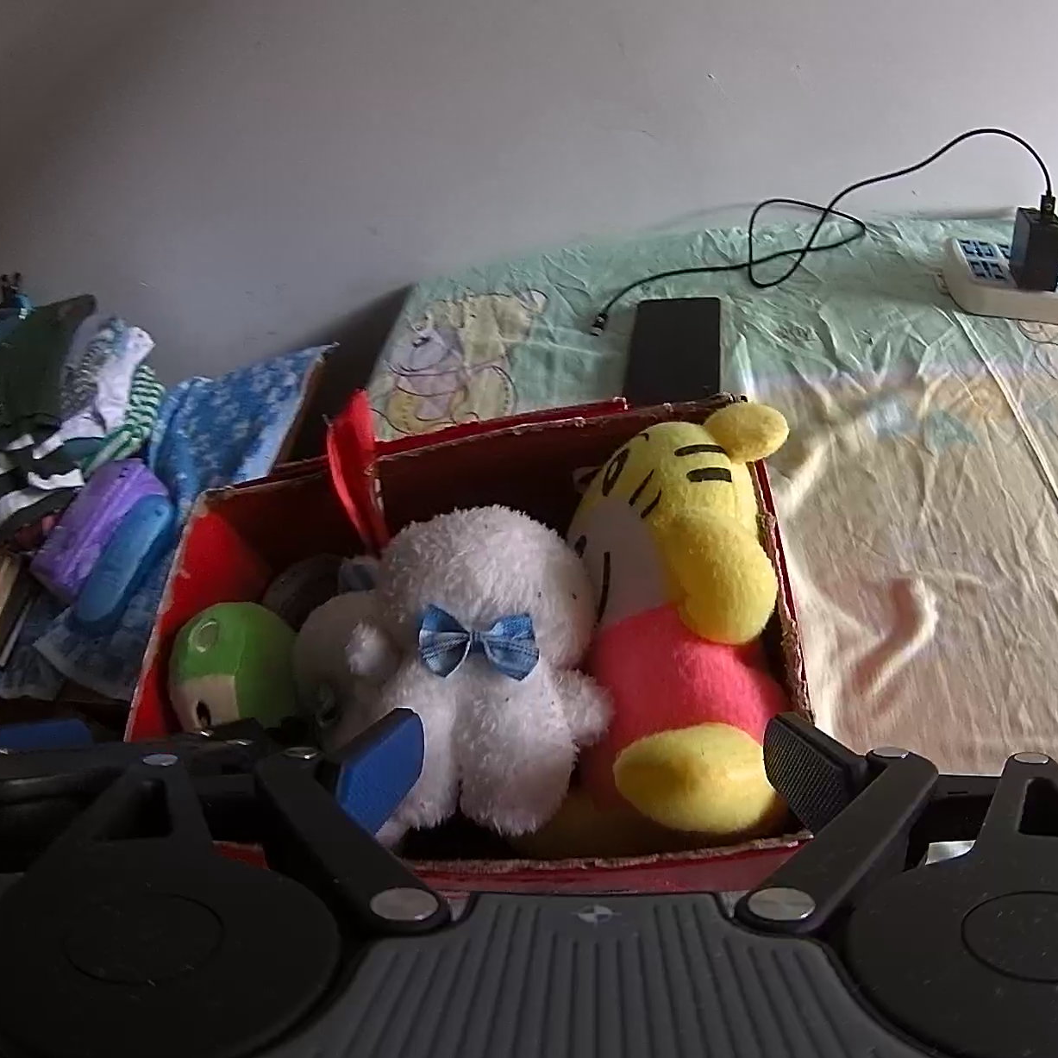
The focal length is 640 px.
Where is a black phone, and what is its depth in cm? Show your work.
Location: (672, 352)
Endpoints: (629, 352), (719, 350)
Apparent size = √((719 - 629)² + (352 - 350)²) = 90 px
Actual size ≈ 7.1 cm
Distance from the camera = focal length × actual size / apparent size = 640 × 7.1 / 90 = 50.5 cm
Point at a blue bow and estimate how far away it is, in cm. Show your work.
Location: (443, 640)
Endpoints: (418, 638), (538, 651)
Apparent size = √((538 - 418)² + (651 - 638)²) = 121 px
Actual size ≈ 4.1 cm
Distance from the camera = focal length × actual size / apparent size = 640 × 4.1 / 121 = 21.7 cm
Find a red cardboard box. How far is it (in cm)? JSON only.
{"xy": [347, 503], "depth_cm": 29.4}
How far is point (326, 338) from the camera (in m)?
0.727
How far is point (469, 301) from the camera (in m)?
0.604
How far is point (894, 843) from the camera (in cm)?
6.7
